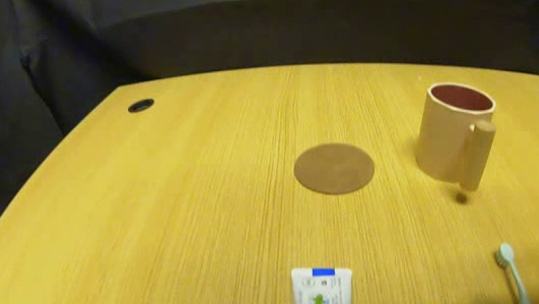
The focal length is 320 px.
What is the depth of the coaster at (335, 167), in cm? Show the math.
Actual size ≈ 8.3 cm
Opposite edges: (293, 168), (374, 168)
Size in pixels = 374 - 293 = 81 px
Depth = focal length × actual size / size in pixels = 320 × 8.3 / 81 = 32.8 cm
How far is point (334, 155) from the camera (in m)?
0.35
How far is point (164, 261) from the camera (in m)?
0.25
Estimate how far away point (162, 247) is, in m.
0.26
